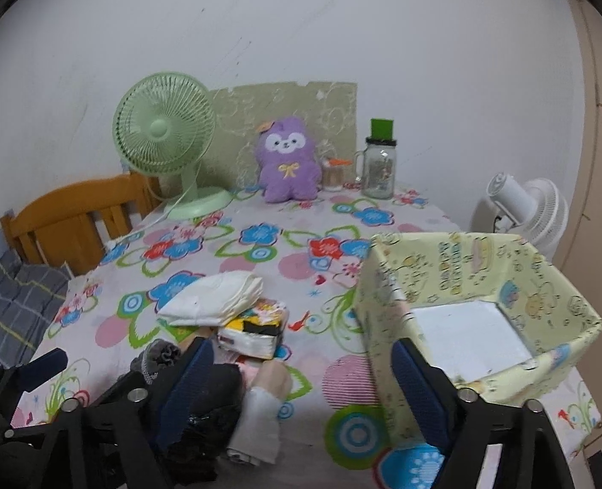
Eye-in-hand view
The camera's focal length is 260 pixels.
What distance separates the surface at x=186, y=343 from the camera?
22.3 centimeters
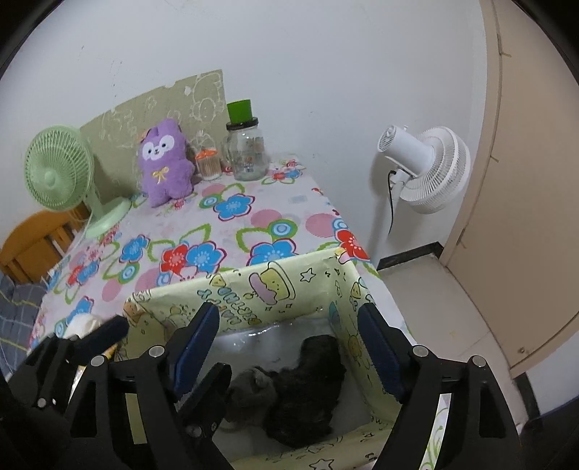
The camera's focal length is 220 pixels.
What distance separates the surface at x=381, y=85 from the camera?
51.1 centimeters
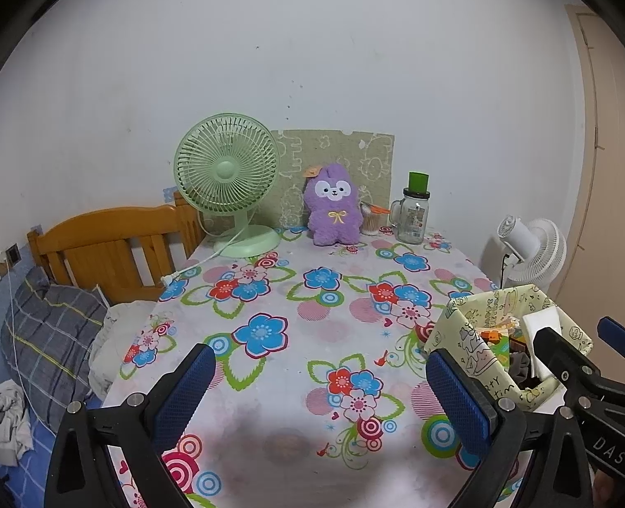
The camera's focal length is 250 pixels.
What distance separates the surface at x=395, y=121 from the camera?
64.2 centimeters
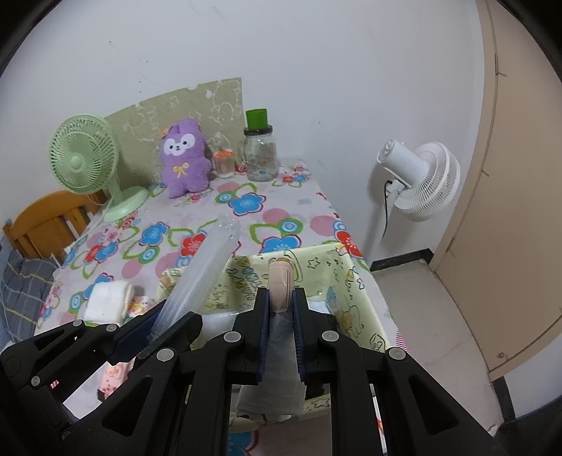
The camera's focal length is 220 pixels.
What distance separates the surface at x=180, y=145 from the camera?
49.6 centimeters
